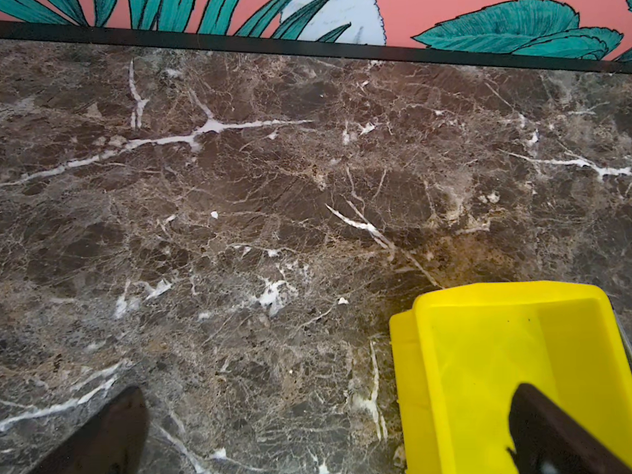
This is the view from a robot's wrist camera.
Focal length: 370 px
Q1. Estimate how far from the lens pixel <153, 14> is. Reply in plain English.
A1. Close to 37.1 cm.

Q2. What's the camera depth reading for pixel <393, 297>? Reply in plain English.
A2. 34.8 cm or so.

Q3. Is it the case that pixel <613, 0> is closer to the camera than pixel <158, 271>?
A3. no

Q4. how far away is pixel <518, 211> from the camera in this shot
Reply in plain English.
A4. 40.5 cm.

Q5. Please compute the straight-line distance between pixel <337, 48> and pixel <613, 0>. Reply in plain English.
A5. My estimate is 36.8 cm.

